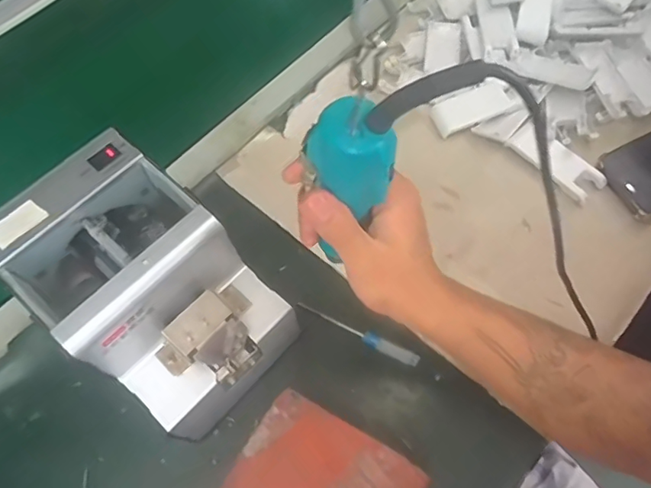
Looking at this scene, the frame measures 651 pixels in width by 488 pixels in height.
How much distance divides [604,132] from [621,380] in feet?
0.937

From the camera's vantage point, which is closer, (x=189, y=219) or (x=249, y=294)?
(x=189, y=219)

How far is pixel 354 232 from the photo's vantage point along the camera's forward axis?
1.002 ft

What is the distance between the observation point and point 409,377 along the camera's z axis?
0.444 meters

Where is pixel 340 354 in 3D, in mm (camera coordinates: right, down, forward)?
(13, 97, 450)

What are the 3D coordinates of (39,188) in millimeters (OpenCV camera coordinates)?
(-196, -38, 376)

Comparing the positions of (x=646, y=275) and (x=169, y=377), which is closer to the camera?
(x=169, y=377)

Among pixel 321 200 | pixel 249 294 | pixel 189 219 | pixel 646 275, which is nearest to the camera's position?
pixel 321 200

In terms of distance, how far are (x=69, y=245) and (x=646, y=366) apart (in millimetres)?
437

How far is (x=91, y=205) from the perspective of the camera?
1.280 ft

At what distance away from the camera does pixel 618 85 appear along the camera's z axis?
21.30 inches

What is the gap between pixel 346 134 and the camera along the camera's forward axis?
0.247 metres

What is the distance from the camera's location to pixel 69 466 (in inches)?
17.07

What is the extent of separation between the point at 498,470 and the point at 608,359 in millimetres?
126

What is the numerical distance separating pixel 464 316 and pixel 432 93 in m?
0.187

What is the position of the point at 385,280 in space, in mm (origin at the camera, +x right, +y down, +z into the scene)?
(38, 23, 324)

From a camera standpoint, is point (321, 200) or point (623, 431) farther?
point (623, 431)

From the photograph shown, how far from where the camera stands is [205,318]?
1.225 feet

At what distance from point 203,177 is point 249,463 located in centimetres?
30.1

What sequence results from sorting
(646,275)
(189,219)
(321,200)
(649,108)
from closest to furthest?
(321,200)
(189,219)
(646,275)
(649,108)

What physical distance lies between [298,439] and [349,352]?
9.1 centimetres

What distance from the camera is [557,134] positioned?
0.522 m

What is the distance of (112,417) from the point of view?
0.447 meters
